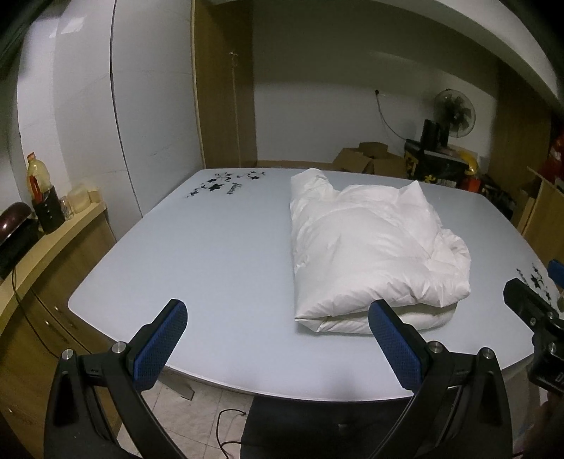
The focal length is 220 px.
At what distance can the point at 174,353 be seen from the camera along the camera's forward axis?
254 mm

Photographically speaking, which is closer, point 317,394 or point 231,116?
point 317,394

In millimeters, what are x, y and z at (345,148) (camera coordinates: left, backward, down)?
(-515, -1531, -686)

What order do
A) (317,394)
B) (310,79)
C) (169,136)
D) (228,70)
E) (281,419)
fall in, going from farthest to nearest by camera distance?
(310,79) → (228,70) → (169,136) → (281,419) → (317,394)

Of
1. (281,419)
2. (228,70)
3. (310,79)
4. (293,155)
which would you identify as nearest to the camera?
(281,419)

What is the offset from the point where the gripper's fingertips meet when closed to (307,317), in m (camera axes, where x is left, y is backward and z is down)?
(-0.035, -0.125, 0.065)

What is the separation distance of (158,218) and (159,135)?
11.94 inches

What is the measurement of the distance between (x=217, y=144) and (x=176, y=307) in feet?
3.883

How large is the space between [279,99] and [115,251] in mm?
1744

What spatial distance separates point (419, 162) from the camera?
4.459 ft

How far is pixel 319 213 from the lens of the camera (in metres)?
0.363

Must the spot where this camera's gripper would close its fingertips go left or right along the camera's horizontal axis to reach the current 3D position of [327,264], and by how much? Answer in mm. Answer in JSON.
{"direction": "right", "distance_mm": 63}

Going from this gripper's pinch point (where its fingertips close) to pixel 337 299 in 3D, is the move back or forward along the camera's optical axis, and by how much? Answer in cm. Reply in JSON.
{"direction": "forward", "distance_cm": 11.0}

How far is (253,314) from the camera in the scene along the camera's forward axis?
1.041 feet

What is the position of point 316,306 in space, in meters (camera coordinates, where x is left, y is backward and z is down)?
(-0.045, -0.249, 0.083)

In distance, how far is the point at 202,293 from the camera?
1.153ft

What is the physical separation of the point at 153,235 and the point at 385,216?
531 mm

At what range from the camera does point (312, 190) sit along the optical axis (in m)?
0.456

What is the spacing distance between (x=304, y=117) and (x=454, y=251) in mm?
1774

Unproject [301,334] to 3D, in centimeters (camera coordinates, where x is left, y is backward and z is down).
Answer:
(-3.2, -28.6, 13.9)

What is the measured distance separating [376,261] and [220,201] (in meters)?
0.507

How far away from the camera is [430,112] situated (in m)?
1.355

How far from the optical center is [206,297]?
344 millimetres

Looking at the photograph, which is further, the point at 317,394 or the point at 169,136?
the point at 169,136

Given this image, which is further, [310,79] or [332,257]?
[310,79]

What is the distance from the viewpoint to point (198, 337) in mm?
281

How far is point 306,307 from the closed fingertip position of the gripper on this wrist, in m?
0.139
